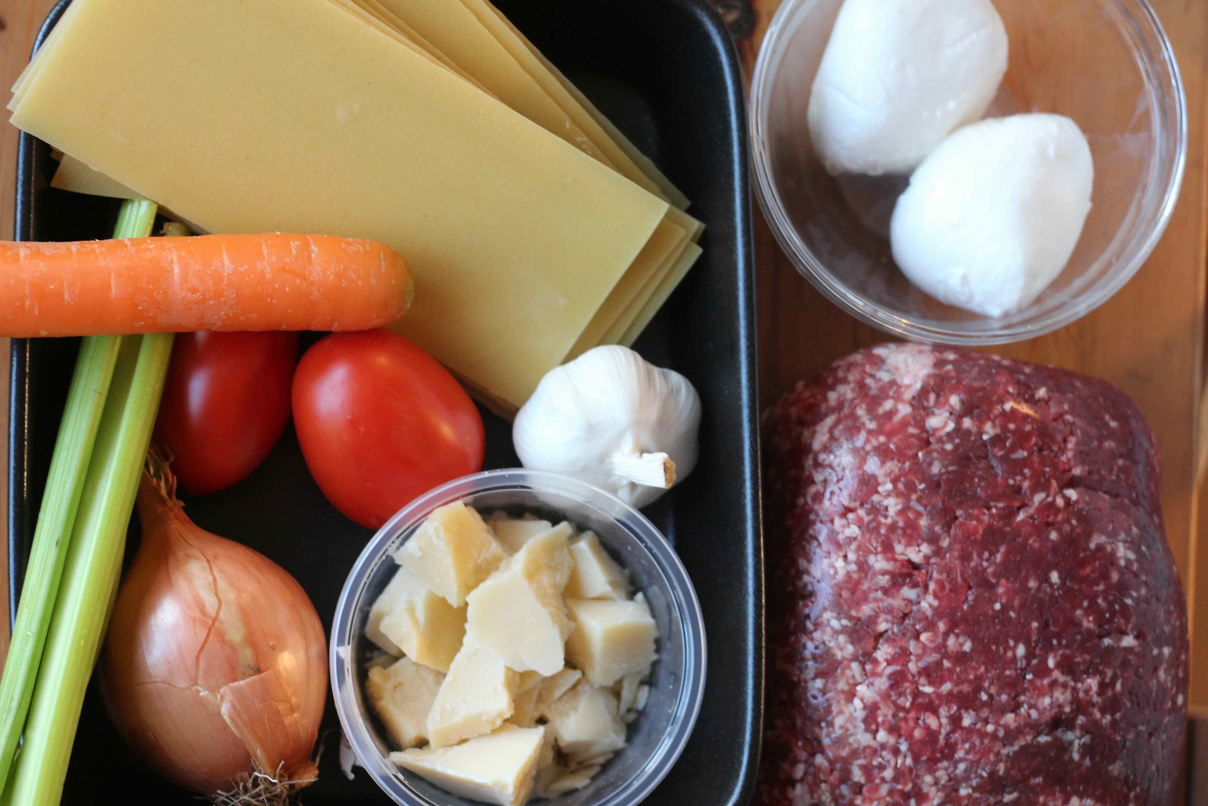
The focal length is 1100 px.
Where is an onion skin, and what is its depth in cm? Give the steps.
Pixel: (211, 655)
Opposite edges: (151, 459), (253, 771)
Span in pixels = sqrt((253 - 151)**2 + (771 - 459)**2) = 328 px
Real span ~ 9.2 cm
Depth = focal length * real span / span in pixels = 1100 * 9.2 / 328 = 30.9 cm
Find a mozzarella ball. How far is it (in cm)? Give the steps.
Pixel: (996, 212)
Opposite edges: (918, 286), (1080, 130)
Span in pixels = sqrt((1080 - 918)**2 + (286 - 130)**2) = 225 px
Real span ~ 7.0 cm
Depth = focal length * real span / span in pixels = 1100 * 7.0 / 225 = 34.2 cm
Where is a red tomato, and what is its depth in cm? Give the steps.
Pixel: (381, 422)
Opposite edges: (306, 354), (448, 480)
Span in pixels = sqrt((448 - 306)**2 + (480 - 354)**2) = 190 px
Real span ~ 5.7 cm
Depth = focal length * real span / span in pixels = 1100 * 5.7 / 190 = 33.0 cm
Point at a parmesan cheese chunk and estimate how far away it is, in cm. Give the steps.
Pixel: (526, 606)
Opposite edges: (507, 665), (555, 527)
Span in pixels = sqrt((555 - 507)**2 + (665 - 527)**2) = 146 px
Real span ~ 4.1 cm
Depth = focal length * real span / span in pixels = 1100 * 4.1 / 146 = 30.9 cm
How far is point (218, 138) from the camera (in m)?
0.32
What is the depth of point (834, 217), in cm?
37.8
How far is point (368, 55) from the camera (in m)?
0.32
